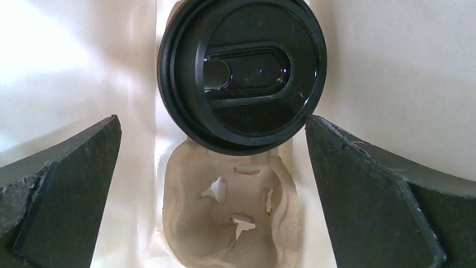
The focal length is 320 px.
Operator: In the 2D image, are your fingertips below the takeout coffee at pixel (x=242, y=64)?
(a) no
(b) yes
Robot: (b) yes
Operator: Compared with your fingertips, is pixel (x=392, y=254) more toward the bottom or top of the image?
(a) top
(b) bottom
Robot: (b) bottom
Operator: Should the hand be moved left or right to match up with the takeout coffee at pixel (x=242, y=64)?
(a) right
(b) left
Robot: (a) right
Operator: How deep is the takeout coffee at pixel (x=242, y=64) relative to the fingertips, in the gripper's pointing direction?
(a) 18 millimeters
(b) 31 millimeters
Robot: (b) 31 millimeters
